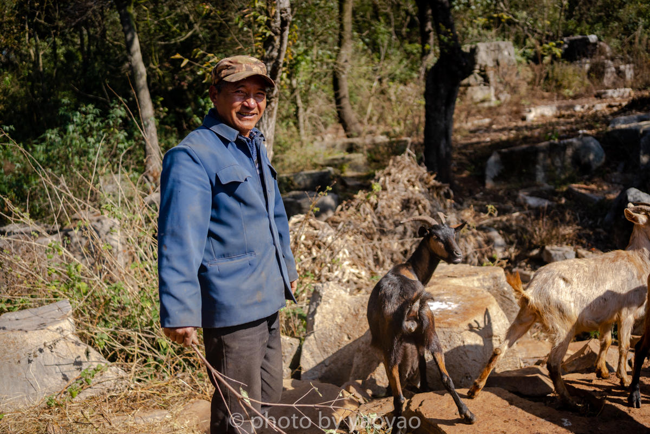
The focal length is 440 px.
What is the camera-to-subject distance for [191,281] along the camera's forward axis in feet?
7.27

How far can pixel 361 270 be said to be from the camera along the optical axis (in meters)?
5.99

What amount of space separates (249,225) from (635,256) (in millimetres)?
3144

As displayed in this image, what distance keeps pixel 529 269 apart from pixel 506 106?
7.83m

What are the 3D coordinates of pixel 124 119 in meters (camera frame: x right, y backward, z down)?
(-5.11, -11.26, -2.47)

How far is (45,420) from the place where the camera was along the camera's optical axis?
354 centimetres

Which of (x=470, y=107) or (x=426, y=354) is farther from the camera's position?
(x=470, y=107)

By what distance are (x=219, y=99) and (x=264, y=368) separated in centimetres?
165

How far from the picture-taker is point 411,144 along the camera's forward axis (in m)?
10.4

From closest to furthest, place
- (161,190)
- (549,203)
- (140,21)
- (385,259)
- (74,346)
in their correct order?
(161,190)
(74,346)
(385,259)
(549,203)
(140,21)

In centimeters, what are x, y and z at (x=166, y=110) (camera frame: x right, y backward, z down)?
(-374, -1040, -249)

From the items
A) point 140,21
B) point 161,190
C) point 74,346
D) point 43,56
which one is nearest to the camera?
point 161,190

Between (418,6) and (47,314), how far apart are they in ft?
28.0

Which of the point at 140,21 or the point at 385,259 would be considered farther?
the point at 140,21

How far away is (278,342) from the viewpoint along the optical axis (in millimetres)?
2803

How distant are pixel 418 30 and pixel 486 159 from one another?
34.0 feet

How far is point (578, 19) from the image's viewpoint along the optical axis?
56.0 feet

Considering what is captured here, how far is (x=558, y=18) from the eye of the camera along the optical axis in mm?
16859

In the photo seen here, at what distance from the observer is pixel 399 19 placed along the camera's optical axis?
17516 mm

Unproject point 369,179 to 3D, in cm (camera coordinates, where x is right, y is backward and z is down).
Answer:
(102, -1018, -87)

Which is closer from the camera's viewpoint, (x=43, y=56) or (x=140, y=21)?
(x=140, y=21)

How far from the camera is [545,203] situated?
801cm

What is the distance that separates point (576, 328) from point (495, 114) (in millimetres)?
10689
